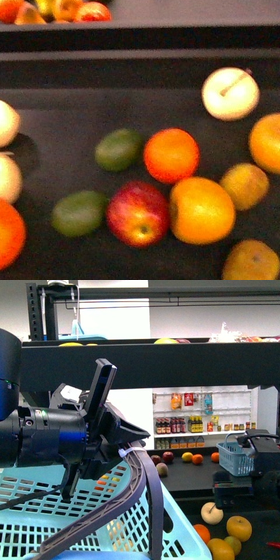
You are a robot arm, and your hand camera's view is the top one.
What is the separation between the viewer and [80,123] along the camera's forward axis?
2.135 ft

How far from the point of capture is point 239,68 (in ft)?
2.258

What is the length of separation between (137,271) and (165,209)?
0.088 m

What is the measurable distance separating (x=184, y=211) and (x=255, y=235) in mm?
117

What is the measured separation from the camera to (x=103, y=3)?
102.6 centimetres

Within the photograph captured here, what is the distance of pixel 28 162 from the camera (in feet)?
1.931

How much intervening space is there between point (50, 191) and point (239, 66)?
409 mm

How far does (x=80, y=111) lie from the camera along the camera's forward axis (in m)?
0.673

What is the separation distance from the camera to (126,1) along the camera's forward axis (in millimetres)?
1021

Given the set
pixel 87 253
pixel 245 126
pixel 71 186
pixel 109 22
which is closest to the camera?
pixel 87 253

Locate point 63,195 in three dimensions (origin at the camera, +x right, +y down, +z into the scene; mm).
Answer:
(-117, 85, 539)

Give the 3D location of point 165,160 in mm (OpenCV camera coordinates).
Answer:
(34, 29, 509)

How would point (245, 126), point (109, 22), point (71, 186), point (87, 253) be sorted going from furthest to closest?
point (109, 22)
point (245, 126)
point (71, 186)
point (87, 253)

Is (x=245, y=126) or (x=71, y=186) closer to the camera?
(x=71, y=186)

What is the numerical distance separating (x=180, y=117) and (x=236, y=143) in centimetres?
10.7

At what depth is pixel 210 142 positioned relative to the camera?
60.9 cm

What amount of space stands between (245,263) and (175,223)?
9.3 centimetres

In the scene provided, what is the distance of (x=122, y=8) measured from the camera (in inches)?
39.07

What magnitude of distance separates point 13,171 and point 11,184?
2.1cm

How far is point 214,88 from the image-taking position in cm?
61.8

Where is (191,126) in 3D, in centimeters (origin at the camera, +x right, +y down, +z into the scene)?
(8.6, -2.2, 63.3)

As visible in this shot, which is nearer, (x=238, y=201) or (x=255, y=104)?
(x=238, y=201)

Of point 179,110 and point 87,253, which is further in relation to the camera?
point 179,110
